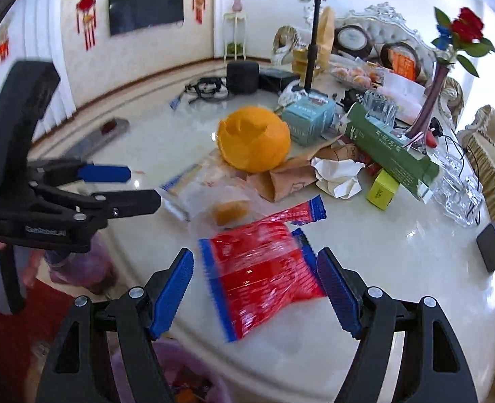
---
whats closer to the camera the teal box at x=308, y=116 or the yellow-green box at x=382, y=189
The yellow-green box is nearer.
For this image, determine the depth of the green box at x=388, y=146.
Approximately 190 mm.
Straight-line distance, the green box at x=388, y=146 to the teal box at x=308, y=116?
My estimate is 111 mm.
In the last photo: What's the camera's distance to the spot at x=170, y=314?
The depth is 75 mm.
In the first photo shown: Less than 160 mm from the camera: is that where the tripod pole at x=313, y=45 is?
nope
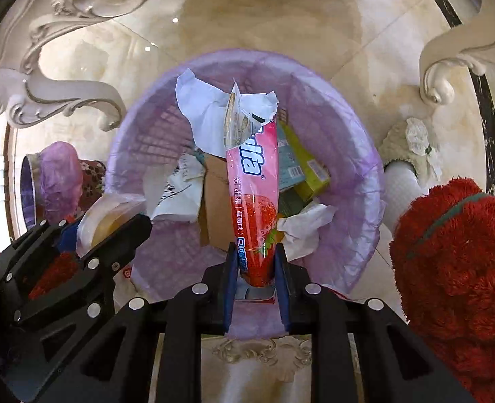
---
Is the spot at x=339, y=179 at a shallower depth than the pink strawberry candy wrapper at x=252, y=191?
nope
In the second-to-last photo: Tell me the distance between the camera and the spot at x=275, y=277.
Estimated at 119 mm.
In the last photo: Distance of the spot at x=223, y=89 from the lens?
The depth is 163 mm.
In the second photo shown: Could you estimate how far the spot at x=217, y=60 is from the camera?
Estimated at 139 mm.
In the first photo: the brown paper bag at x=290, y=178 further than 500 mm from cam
nope
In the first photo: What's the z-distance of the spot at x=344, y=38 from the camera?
Approximately 1346 mm.
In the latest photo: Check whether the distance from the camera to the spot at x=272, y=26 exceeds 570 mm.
nope
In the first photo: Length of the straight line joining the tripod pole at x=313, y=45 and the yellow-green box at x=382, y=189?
It's about 353 mm.
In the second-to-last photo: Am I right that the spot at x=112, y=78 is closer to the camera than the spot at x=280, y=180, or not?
nope
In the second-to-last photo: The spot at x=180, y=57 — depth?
Estimated at 2643 mm.
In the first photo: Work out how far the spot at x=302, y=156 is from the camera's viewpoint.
Roughly 206 mm from the viewpoint.
